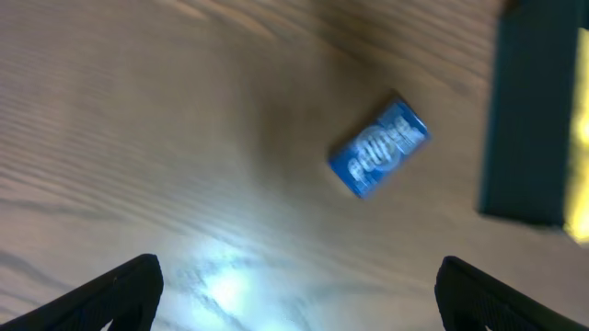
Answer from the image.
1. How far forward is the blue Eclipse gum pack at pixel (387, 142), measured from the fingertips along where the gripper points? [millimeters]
149
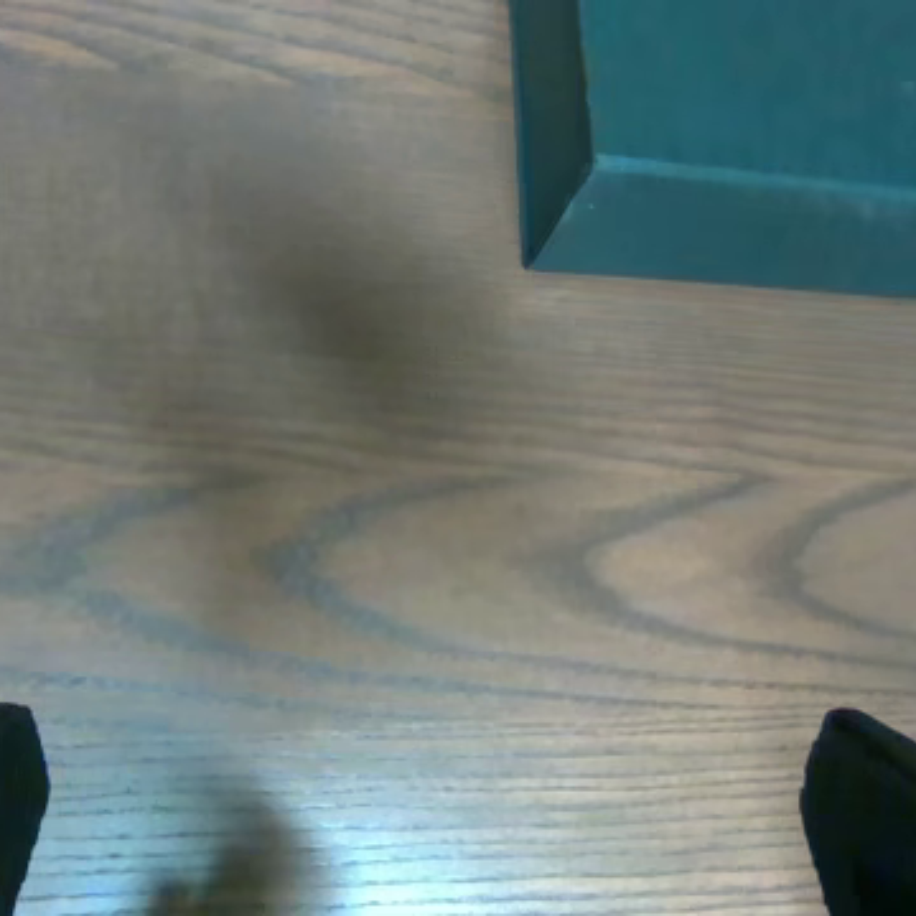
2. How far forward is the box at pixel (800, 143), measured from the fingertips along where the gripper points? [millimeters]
253
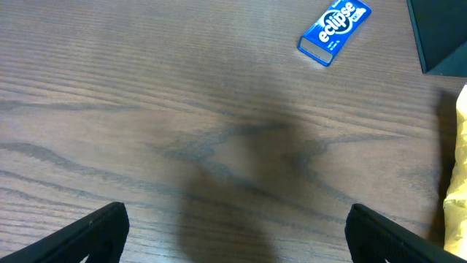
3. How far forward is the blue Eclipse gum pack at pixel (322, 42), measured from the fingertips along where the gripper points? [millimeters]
171
